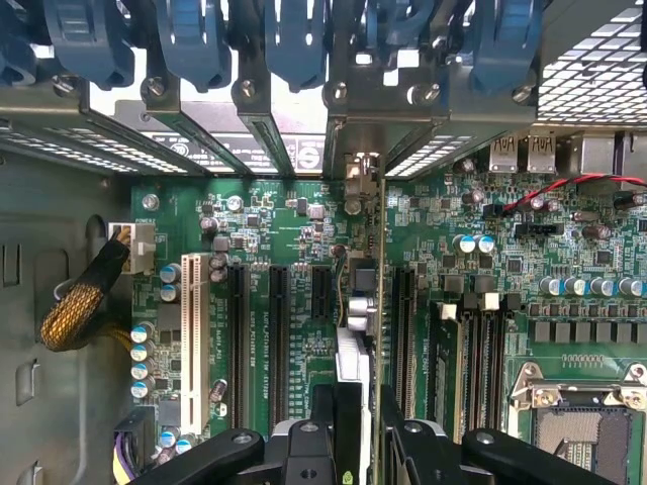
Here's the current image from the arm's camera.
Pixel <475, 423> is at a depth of 20 cm.
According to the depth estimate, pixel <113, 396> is 19 cm from the camera.
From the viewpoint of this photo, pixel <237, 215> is 20 cm away.
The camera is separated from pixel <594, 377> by 20 cm.
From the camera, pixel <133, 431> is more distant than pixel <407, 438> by 9 cm.
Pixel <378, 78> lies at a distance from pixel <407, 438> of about 8 cm.
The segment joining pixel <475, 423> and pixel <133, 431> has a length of 17 cm.
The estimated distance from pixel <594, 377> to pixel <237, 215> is 20 cm.
